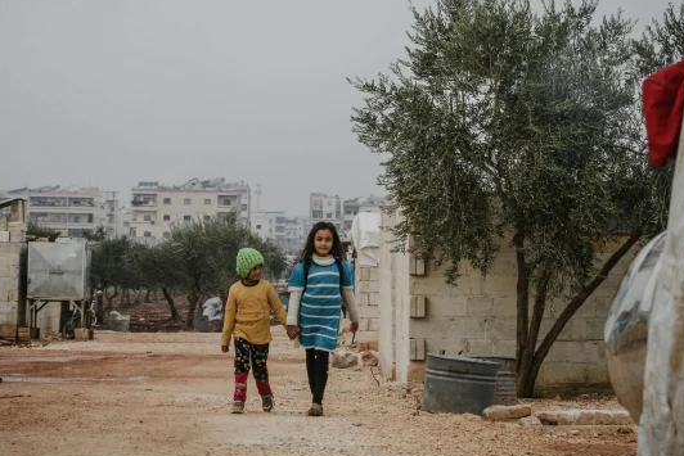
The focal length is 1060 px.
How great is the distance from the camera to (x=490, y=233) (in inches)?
533

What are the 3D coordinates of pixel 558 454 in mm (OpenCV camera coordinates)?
(1648, 1722, 8132)

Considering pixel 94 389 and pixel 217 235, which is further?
pixel 217 235

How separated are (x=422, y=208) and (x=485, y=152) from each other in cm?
104

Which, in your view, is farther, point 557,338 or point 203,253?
point 203,253

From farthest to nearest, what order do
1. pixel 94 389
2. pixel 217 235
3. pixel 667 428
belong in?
1. pixel 217 235
2. pixel 94 389
3. pixel 667 428

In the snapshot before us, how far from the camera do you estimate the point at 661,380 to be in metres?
3.82

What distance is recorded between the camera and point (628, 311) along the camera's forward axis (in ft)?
13.7

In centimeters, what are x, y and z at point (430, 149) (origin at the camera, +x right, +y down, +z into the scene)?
(108, -96, 1305)

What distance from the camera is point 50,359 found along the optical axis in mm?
20701

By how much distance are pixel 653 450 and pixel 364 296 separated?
19493 mm

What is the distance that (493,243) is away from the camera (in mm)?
13853

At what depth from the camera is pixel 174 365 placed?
19945 millimetres

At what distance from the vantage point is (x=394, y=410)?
1148 cm

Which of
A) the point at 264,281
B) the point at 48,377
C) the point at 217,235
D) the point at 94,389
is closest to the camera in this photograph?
the point at 264,281

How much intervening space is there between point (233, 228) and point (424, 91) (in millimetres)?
49239

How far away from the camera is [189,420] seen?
371 inches

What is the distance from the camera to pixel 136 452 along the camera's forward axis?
737 cm

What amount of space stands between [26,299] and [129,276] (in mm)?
40529

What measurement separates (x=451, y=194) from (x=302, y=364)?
8690 mm

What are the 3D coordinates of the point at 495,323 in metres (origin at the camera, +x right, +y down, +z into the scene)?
(2.07, 1.28, 14.39)

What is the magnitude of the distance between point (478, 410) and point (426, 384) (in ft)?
2.16

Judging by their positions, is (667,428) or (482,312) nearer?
(667,428)
